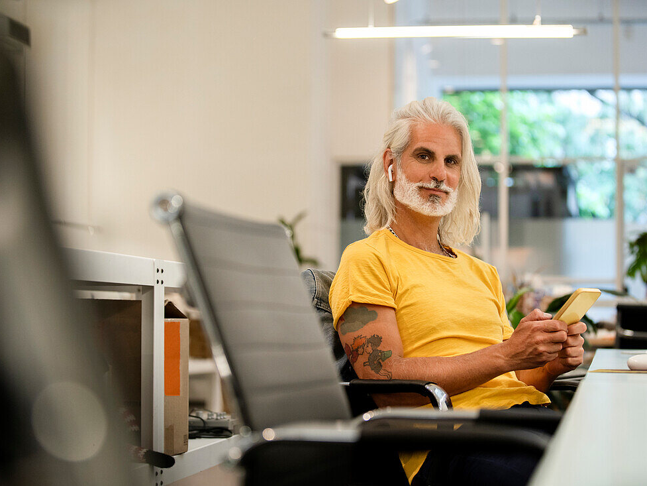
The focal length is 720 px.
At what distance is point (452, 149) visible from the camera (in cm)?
195

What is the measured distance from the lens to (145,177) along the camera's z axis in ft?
22.4

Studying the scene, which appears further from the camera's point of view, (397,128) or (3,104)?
(397,128)

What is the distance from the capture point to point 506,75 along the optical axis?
25.2 feet

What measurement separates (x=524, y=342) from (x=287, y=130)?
5.42 metres

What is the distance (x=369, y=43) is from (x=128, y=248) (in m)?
3.16

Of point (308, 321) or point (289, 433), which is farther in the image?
point (308, 321)

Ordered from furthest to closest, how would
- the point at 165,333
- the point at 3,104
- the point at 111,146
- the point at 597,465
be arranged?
1. the point at 111,146
2. the point at 165,333
3. the point at 597,465
4. the point at 3,104

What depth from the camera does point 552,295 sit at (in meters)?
4.88

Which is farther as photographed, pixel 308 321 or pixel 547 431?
pixel 308 321

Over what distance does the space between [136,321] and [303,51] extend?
562 centimetres

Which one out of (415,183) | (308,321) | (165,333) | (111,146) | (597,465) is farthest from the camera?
(111,146)

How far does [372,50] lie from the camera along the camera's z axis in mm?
7368

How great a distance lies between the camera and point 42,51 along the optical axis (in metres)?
0.50

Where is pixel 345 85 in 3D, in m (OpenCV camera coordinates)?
(0.22, -1.60, 7.36)

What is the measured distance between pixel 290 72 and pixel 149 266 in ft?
18.1

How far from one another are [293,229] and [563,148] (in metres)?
3.09

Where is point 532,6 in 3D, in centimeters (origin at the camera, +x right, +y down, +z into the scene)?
(227, -257, 783)

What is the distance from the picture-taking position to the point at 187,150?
267 inches

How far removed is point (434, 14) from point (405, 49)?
75cm

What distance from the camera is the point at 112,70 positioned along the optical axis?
6957 mm

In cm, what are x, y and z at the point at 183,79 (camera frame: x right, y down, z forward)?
(-132, -155, 686)

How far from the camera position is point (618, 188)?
7.40 meters
